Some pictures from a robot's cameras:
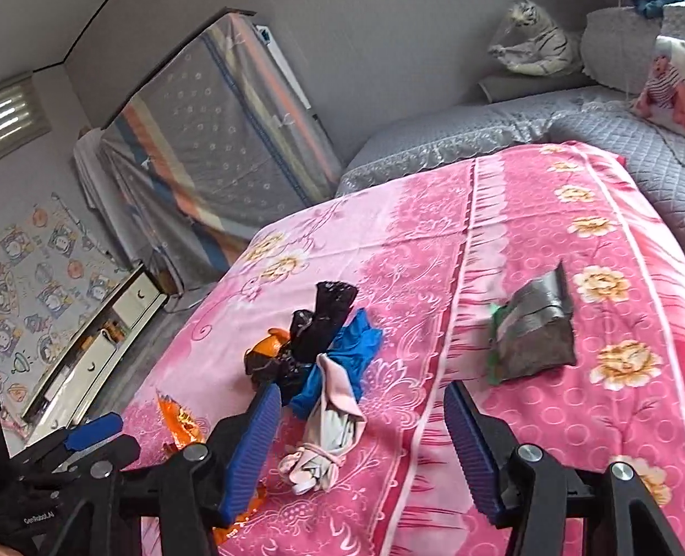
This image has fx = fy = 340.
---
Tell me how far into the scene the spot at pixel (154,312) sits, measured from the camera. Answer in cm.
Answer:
approx. 272 centimetres
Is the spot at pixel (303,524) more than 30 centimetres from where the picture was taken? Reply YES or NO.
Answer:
NO
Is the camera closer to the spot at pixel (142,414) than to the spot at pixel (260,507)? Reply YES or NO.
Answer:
NO
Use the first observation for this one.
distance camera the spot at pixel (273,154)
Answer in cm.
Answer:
approx. 195 centimetres
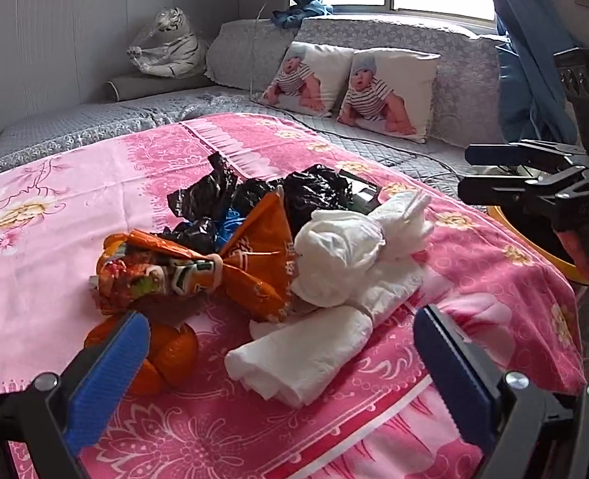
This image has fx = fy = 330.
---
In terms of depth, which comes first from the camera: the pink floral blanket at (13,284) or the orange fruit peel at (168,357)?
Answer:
the orange fruit peel
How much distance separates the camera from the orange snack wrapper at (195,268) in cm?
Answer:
approx. 18 centimetres
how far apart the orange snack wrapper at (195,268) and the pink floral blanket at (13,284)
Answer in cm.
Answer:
approx. 22 centimetres
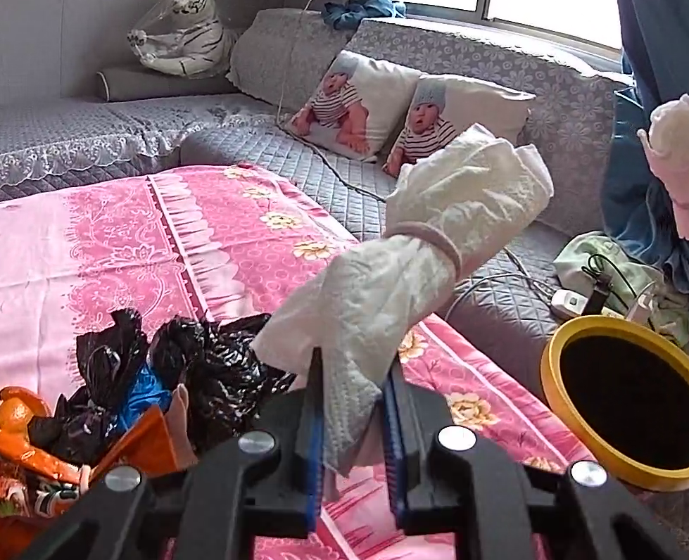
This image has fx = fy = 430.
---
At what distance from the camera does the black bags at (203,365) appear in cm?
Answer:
approx. 26 centimetres
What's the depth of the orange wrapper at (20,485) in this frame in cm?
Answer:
approx. 16 centimetres
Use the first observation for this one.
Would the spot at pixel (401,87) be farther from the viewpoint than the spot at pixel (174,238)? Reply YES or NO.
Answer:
NO
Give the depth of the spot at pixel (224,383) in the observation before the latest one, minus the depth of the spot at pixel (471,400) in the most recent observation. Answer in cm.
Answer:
-15 centimetres
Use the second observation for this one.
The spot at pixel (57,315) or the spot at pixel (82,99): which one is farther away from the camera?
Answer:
the spot at pixel (82,99)
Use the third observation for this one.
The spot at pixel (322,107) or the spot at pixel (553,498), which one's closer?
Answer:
the spot at pixel (553,498)
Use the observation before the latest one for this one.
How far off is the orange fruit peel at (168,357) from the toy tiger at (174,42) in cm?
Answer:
approx. 233 centimetres
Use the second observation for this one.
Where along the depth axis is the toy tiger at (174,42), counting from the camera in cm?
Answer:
approx. 186 centimetres
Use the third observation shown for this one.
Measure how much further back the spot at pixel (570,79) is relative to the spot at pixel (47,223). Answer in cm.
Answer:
approx. 62 centimetres
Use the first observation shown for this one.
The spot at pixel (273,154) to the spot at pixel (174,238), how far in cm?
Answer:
approx. 119 centimetres
